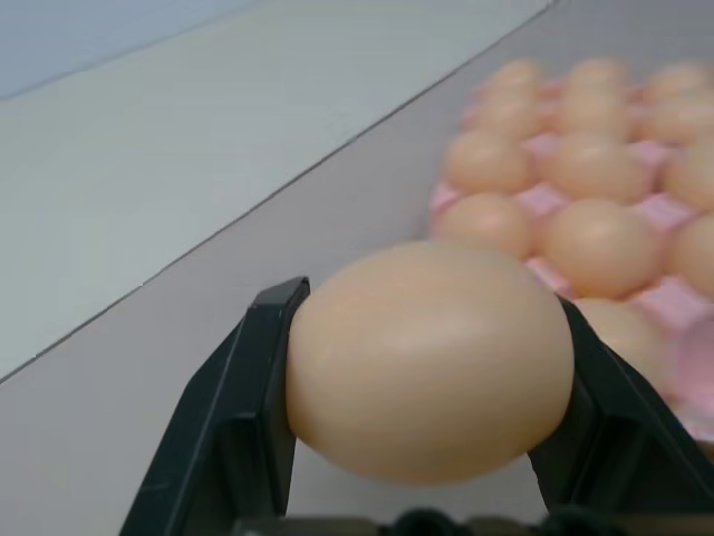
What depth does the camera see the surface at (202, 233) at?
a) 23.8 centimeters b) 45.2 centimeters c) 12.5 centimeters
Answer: a)
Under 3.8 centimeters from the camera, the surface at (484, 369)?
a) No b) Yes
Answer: a)
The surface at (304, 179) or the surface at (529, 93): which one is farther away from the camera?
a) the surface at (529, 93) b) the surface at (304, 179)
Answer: b)
